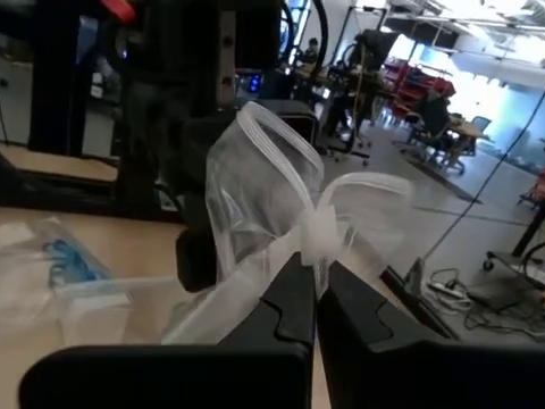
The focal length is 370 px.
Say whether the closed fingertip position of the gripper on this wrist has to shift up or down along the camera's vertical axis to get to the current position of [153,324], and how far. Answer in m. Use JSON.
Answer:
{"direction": "down", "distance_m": 0.095}

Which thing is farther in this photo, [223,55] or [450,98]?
[450,98]

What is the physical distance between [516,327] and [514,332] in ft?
0.172

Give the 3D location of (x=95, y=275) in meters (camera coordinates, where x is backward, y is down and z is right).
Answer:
(-0.379, 0.073, -0.182)

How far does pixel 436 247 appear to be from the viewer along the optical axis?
2743 millimetres

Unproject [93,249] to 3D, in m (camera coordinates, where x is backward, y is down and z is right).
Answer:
(-0.423, 0.052, -0.206)

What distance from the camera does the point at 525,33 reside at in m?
4.167

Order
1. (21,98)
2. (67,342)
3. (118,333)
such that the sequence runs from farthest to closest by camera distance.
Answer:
(21,98)
(118,333)
(67,342)

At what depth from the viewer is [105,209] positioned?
48.6 cm

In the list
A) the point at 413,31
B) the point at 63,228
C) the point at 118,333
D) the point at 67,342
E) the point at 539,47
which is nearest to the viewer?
the point at 67,342

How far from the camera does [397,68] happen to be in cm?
483.8

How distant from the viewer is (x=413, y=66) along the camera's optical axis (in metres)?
4.764

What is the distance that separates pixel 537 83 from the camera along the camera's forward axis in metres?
4.182

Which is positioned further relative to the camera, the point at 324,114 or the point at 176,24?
the point at 324,114

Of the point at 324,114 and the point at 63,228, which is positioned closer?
the point at 63,228

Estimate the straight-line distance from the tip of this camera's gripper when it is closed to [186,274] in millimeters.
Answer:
166

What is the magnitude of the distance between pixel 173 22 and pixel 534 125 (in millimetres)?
5108

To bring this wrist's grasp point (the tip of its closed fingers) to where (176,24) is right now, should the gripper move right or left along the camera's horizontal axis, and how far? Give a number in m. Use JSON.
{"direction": "left", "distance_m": 0.062}

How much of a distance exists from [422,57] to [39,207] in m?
5.171

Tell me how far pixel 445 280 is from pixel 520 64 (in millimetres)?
3400

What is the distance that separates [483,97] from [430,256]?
296.3 cm

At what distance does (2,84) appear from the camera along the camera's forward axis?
9.949ft

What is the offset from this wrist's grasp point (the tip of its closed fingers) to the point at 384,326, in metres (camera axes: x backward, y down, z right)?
(0.046, 0.002, 0.008)

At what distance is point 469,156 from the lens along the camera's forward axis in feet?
15.160

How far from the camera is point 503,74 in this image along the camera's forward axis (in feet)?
14.271

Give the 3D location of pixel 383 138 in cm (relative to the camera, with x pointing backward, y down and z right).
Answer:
(-506.9, -91.2, 152.0)

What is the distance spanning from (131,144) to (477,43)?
5.124 meters
